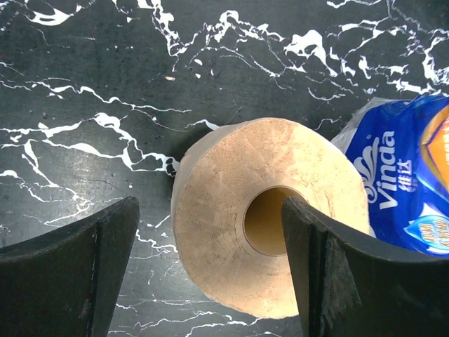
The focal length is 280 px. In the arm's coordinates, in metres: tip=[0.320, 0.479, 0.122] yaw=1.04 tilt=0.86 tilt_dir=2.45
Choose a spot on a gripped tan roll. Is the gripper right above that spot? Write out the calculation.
Gripped tan roll: pixel (236, 175)
Going straight down, the gripper lands at: (210, 202)
Gap right in the image ~ 0.012 m
Gap up in the image ~ 0.014 m
Image right, in the arm's axes = (cos(yaw), sin(yaw)) = (cos(1.04), sin(1.04)) = (0.506, 0.862)
Image up, in the arm's axes = (-sin(yaw), cos(yaw)) = (-0.862, 0.506)
Move = gap right * image right + gap up * image up = 0.012 * (0.506, 0.862) + 0.014 * (-0.862, 0.506) = (-0.006, 0.017) m
Goal = tip + move = (0.320, 0.479) + (-0.006, 0.017) = (0.314, 0.496) m
Distance to move = sqrt((-0.006)**2 + 0.017**2) = 0.018 m
Lined up (within 0.02 m)? 0.018 < 0.02, so yes
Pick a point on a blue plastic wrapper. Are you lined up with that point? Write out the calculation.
Blue plastic wrapper: pixel (395, 140)
Going straight down, the gripper lands at: (210, 202)
Gap right in the image ~ 0.116 m
Gap up in the image ~ 0.035 m
Image right, in the arm's axes = (cos(yaw), sin(yaw)) = (cos(1.04), sin(1.04)) = (0.506, 0.862)
Image up, in the arm's axes = (-sin(yaw), cos(yaw)) = (-0.862, 0.506)
Move = gap right * image right + gap up * image up = 0.116 * (0.506, 0.862) + 0.035 * (-0.862, 0.506) = (0.029, 0.118) m
Goal = tip + move = (0.320, 0.479) + (0.029, 0.118) = (0.349, 0.597) m
Distance to move = sqrt(0.029**2 + 0.118**2) = 0.122 m
Lined up (within 0.02 m)? 0.122 >= 0.02, so no
